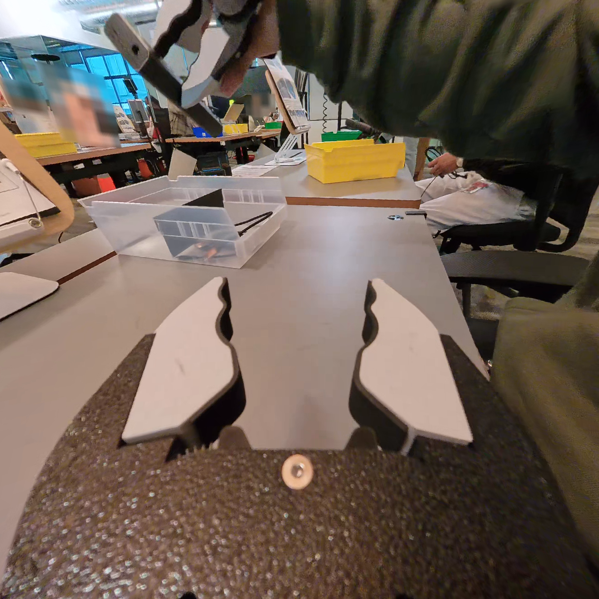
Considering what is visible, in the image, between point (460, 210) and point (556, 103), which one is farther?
point (460, 210)

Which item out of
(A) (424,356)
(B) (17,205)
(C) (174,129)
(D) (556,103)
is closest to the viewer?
(A) (424,356)

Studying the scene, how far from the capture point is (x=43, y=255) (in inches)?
19.41

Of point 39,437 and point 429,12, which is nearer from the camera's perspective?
point 39,437

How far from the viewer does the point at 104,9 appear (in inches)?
185.54

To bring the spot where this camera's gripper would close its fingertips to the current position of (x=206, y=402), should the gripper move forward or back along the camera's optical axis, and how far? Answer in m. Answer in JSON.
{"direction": "back", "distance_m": 0.077}

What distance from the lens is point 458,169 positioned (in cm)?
115.4

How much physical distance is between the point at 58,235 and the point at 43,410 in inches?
130.02

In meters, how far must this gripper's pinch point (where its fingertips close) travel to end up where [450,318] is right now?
0.236

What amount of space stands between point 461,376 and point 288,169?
1178mm

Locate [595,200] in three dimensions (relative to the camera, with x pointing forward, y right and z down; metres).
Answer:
(2.319, 2.728, -0.914)

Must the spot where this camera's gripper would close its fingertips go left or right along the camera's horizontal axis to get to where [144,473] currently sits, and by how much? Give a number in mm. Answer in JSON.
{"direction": "left", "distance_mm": 32}

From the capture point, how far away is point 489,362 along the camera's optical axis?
268mm

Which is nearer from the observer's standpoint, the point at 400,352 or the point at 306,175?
the point at 400,352

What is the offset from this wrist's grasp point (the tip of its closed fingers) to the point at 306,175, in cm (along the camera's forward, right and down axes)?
(83.0, 2.9, -47.1)

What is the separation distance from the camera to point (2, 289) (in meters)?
0.386

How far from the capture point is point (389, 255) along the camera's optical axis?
43.1cm

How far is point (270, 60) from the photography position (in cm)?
101.0

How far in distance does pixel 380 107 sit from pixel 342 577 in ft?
1.254

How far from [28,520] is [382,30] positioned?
1.248ft

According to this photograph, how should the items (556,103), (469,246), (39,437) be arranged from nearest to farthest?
(39,437) → (556,103) → (469,246)

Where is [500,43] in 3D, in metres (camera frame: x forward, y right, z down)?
(0.224, 0.180, -0.228)

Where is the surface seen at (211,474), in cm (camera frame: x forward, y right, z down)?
(4.8, -1.7, 3.4)

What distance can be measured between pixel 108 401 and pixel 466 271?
46.8cm

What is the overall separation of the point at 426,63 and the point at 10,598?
38.8 cm

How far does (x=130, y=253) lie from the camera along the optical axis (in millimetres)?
469

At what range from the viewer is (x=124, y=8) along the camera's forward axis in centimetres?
468.6
